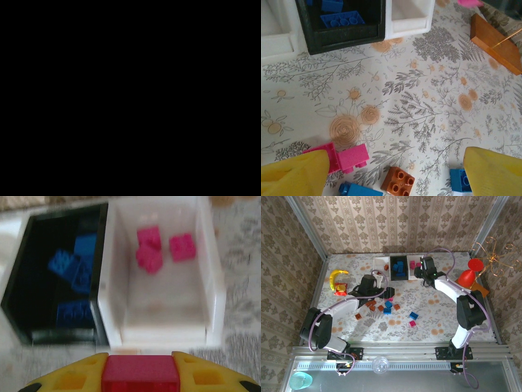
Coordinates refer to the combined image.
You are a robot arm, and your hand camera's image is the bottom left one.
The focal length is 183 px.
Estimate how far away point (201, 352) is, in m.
0.217
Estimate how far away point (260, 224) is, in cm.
26.4
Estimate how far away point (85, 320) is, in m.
0.235
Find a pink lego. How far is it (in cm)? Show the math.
Location: (141, 387)
Edge pixels: (101, 380), (179, 380)
Span in pixels = 179 - 101 = 78 px
Physical span: about 2.9 cm
Depth = focal length * physical span / span in pixels = 183 * 2.9 / 78 = 6.8 cm
